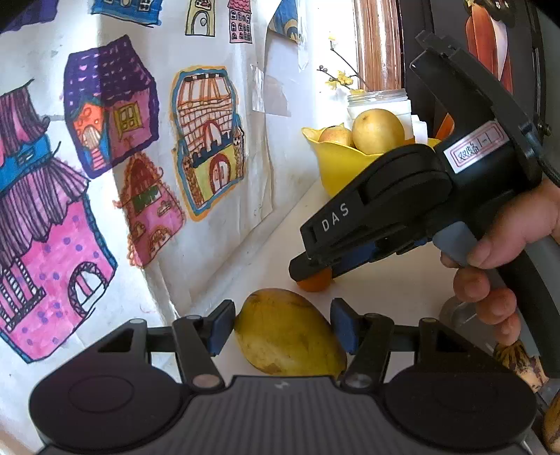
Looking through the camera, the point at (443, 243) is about 125mm away.
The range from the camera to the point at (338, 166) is 284mm.
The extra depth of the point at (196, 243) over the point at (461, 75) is 94mm.
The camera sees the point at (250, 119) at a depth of 209mm.
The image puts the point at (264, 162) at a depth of 253mm.
